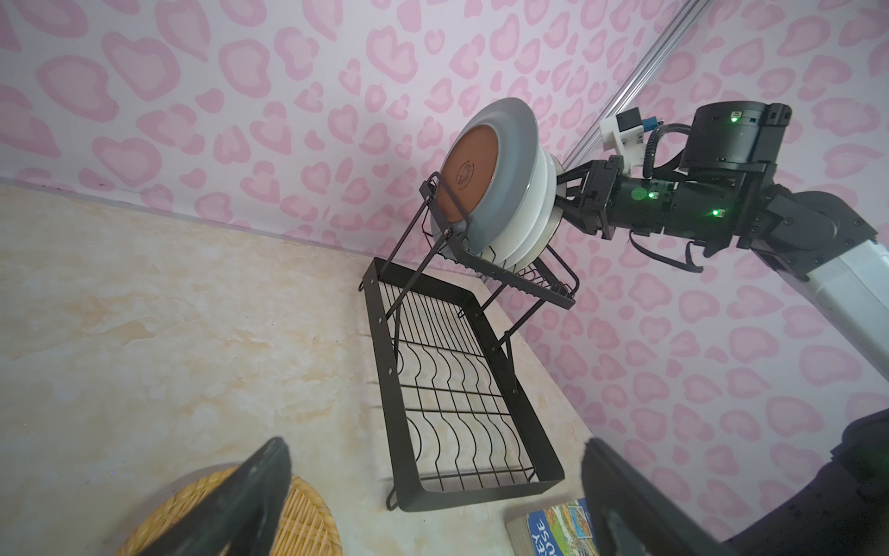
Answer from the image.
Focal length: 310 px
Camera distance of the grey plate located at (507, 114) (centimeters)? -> It's roughly 40.8 cm from the lens.
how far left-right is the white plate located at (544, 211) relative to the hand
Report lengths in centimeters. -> 15.2 cm right, approximately.
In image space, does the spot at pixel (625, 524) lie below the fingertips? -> Yes.
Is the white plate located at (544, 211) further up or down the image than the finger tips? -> The white plate located at (544, 211) is further up in the image.
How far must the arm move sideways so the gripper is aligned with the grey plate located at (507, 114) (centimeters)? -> Best guess: 10.4 cm right.
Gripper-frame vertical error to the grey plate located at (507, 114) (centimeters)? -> You'd move 8.3 cm up.
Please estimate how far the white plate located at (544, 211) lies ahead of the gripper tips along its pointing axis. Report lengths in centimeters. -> Around 33.7 cm forward.
